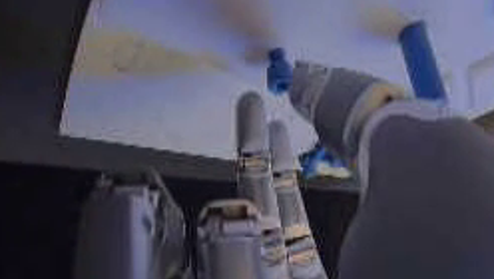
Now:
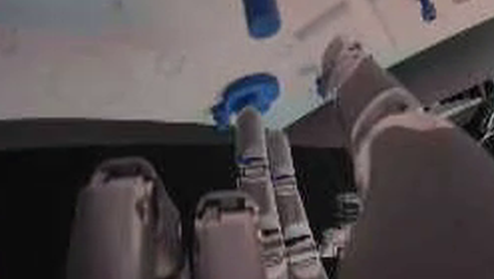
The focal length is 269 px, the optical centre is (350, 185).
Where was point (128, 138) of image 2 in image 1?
[205, 171]
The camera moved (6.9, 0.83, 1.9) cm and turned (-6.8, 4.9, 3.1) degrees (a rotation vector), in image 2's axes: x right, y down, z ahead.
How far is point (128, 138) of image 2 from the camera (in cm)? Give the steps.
Match in image 1: (205, 171)
Lens distortion: too large to triangulate
Estimated depth ~ 25.8 cm
